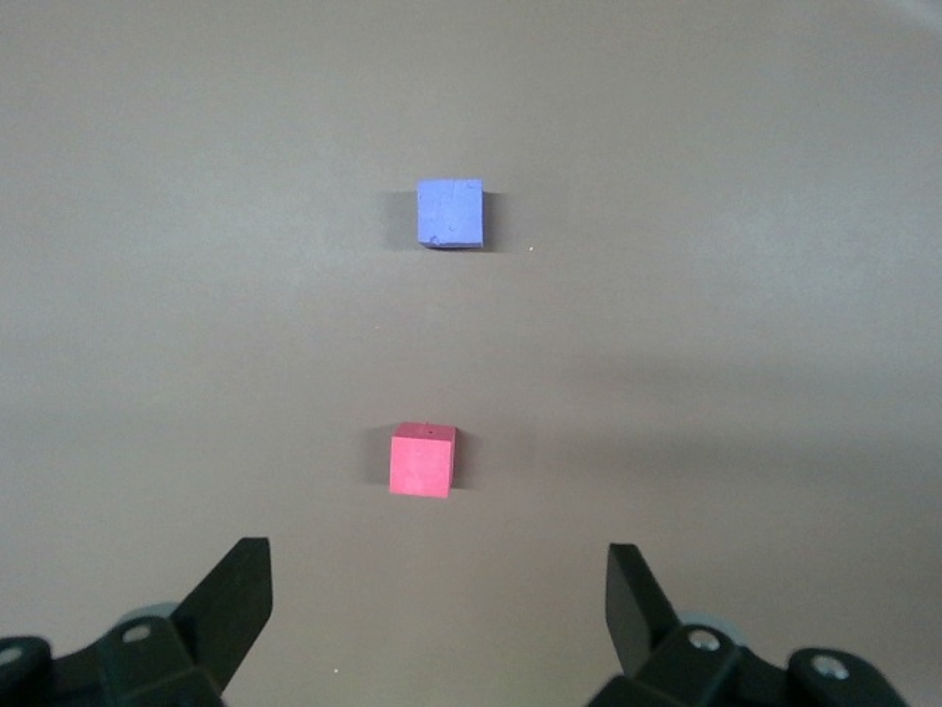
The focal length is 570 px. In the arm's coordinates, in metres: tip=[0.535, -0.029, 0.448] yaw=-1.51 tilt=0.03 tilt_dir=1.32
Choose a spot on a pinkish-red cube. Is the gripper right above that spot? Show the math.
Pinkish-red cube: pixel (423, 460)
Spot straight below the gripper: (479, 384)
Gap right in the picture ≈ -0.057 m
Gap up in the picture ≈ -0.068 m
Picture right, in the arm's axes = (cos(yaw), sin(yaw)) = (cos(-1.51), sin(-1.51)) = (0.061, -0.998)
Picture up, in the arm's axes = (-sin(yaw), cos(yaw)) = (0.998, 0.061)
Move = gap right × picture right + gap up × picture up = -0.057 × (0.061, -0.998) + (-0.068) × (0.998, 0.061) = (-0.071, 0.053) m
New position = tip + move = (0.535, -0.029) + (-0.071, 0.053) = (0.464, 0.024) m
Length of the move = √((-0.071)² + 0.053²) = 0.089 m
Lined up (within 0.02 m)? 0.089 ≥ 0.02, so no
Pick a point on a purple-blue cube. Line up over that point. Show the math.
Purple-blue cube: pixel (451, 215)
Spot straight below the gripper: (479, 384)
Gap right in the picture ≈ -0.022 m
Gap up in the picture ≈ 0.169 m
Picture right, in the arm's axes = (cos(yaw), sin(yaw)) = (cos(-1.51), sin(-1.51)) = (0.061, -0.998)
Picture up, in the arm's axes = (-sin(yaw), cos(yaw)) = (0.998, 0.061)
Move = gap right × picture right + gap up × picture up = -0.022 × (0.061, -0.998) + 0.169 × (0.998, 0.061) = (0.167, 0.032) m
New position = tip + move = (0.535, -0.029) + (0.167, 0.032) = (0.702, 0.003) m
Length of the move = √(0.167² + 0.032²) = 0.170 m
Already lined up (within 0.02 m)? 0.170 ≥ 0.02, so no
